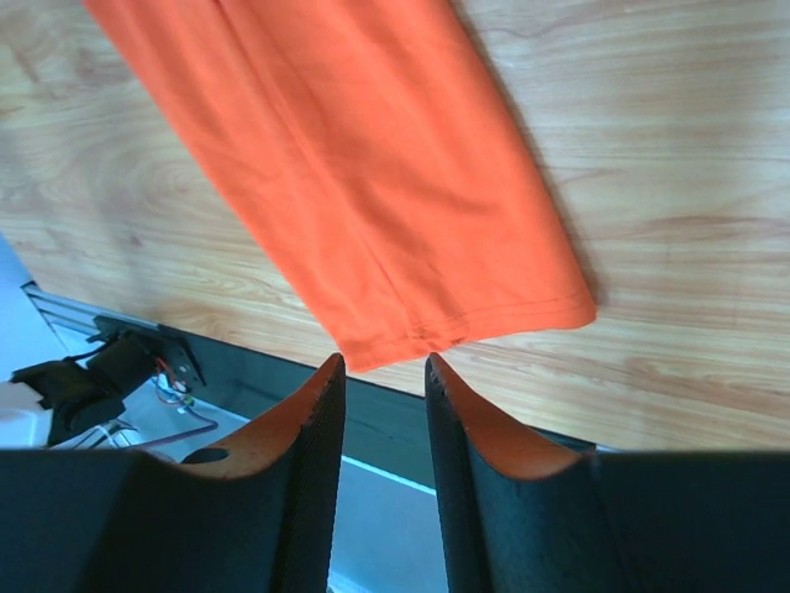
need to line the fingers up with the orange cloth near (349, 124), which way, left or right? Left
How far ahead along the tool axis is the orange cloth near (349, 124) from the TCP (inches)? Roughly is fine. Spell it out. Six inches
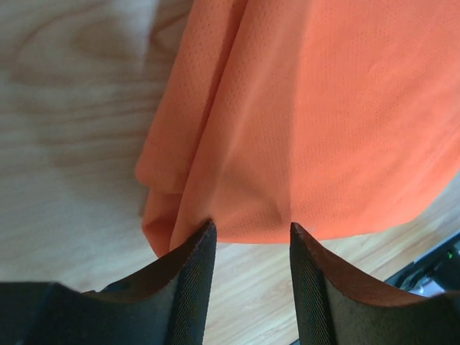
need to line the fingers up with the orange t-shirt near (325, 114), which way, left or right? Right
